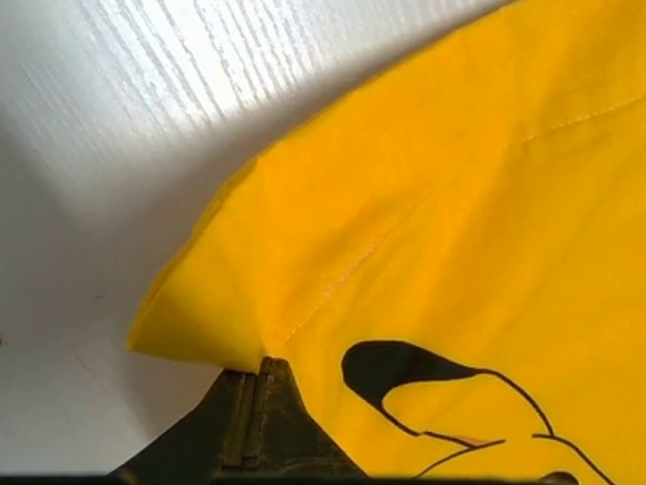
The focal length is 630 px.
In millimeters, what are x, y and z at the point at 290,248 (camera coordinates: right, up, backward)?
(-9, -2, -183)

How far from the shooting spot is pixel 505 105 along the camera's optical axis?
0.20 metres

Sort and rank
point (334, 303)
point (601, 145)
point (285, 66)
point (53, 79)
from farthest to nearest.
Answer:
point (601, 145)
point (334, 303)
point (285, 66)
point (53, 79)

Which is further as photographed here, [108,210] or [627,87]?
[627,87]

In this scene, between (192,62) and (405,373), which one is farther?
(405,373)

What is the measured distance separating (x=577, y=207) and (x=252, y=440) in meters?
0.17

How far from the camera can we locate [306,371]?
0.649 ft

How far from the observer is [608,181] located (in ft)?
0.72

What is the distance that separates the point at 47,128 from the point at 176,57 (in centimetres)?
3.6

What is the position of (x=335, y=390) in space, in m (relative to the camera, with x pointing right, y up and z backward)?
(0.004, -0.049, -0.207)

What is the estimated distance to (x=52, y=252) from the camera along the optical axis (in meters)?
0.16

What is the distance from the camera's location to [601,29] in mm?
202

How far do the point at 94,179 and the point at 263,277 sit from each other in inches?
2.08

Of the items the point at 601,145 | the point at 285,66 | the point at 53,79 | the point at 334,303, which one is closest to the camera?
the point at 53,79

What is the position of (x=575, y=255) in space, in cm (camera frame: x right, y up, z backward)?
(8.8, -0.5, -22.6)

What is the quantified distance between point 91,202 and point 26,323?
3.8 centimetres

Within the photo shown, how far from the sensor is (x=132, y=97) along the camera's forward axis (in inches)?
6.28

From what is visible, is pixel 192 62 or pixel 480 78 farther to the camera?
pixel 480 78

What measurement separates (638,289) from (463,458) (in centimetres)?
9.2

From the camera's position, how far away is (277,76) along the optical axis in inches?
6.78

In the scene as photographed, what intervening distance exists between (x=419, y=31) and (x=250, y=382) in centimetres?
11.3

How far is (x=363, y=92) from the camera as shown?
178 millimetres

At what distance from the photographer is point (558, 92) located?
8.03 inches
